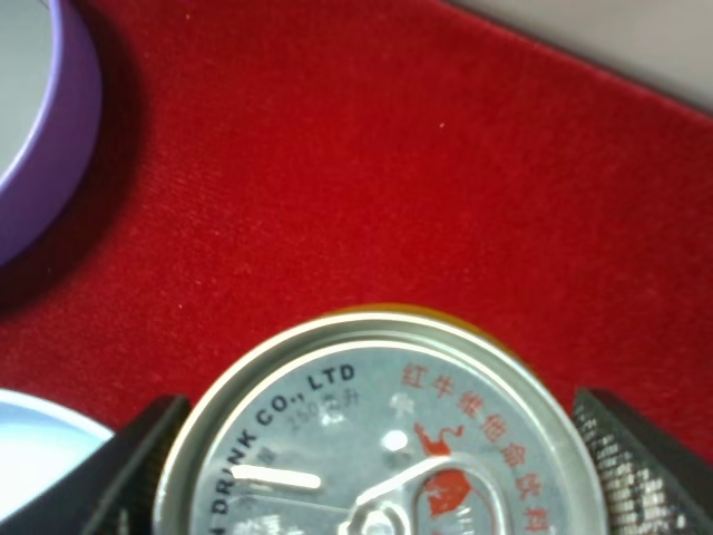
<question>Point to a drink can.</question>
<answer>379,436</answer>
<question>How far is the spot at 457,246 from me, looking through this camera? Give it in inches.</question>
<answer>9.1</answer>
